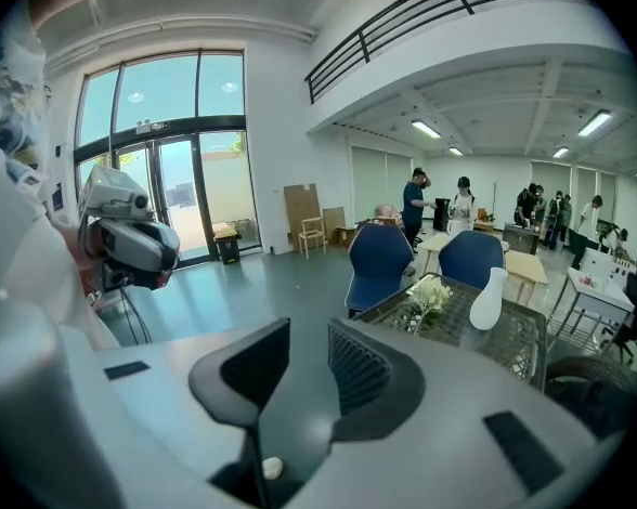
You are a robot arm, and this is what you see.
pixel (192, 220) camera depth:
258 cm
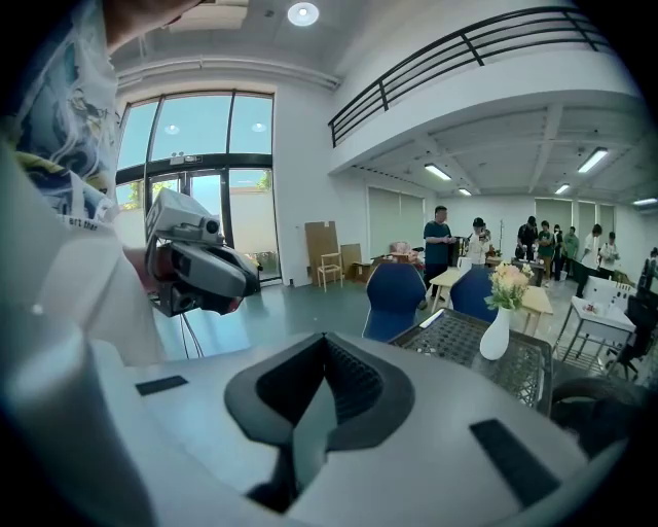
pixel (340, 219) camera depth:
370 cm
